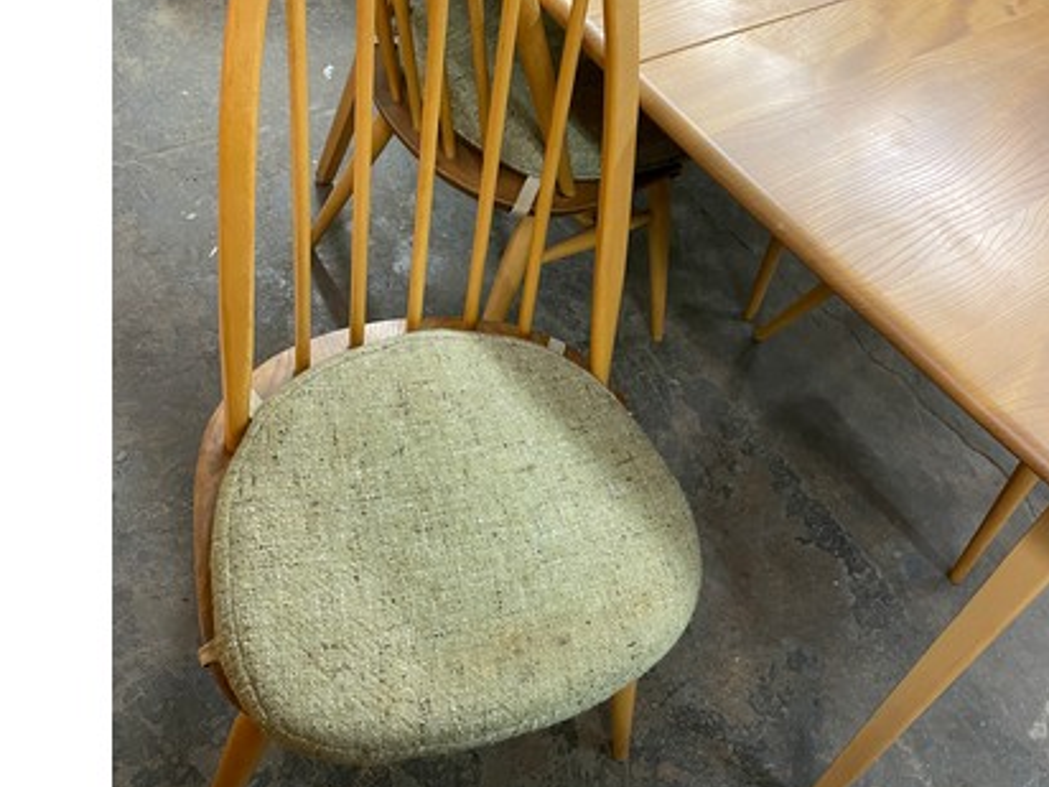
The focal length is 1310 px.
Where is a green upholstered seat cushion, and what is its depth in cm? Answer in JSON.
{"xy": [441, 551], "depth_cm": 102.7}
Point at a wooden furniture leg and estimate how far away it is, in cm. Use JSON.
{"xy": [950, 653], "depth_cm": 112.8}
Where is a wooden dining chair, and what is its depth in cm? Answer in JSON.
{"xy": [429, 418], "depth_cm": 109.4}
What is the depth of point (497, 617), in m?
1.009
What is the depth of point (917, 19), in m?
1.283
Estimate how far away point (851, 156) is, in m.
1.112
